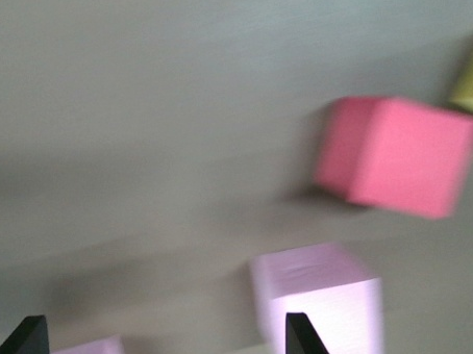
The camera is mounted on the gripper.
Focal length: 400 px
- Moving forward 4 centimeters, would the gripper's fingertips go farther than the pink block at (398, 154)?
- No
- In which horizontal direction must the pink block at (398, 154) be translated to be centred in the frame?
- Left
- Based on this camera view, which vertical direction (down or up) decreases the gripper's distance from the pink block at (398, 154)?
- Up
